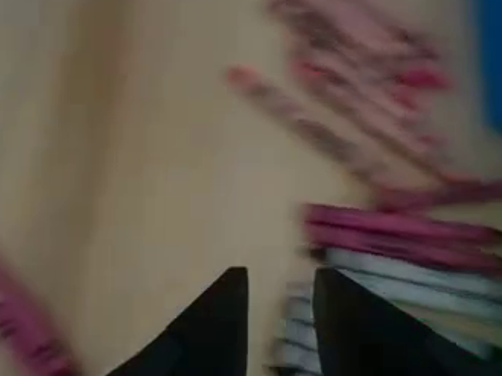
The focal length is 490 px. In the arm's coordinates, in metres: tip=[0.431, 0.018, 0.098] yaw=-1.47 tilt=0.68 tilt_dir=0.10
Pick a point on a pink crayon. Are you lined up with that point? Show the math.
Pink crayon: at (19, 321)
Spot straight below the gripper: (265, 330)
Gap right in the picture ≈ -0.098 m
Gap up in the picture ≈ 0.003 m
Picture right, in the arm's axes = (cos(yaw), sin(yaw)) = (cos(-1.47), sin(-1.47)) = (0.101, -0.995)
Picture up, in the arm's axes = (-sin(yaw), cos(yaw)) = (0.995, 0.101)
Move = gap right · picture right + gap up · picture up = -0.098 · (0.101, -0.995) + 0.003 · (0.995, 0.101) = (-0.007, 0.098) m
New position = tip + move = (0.431, 0.018) + (-0.007, 0.098) = (0.424, 0.116) m
Distance to move = √((-0.007)² + 0.098²) = 0.098 m
Lined up (within 0.02 m)? 0.098 ≥ 0.02, so no
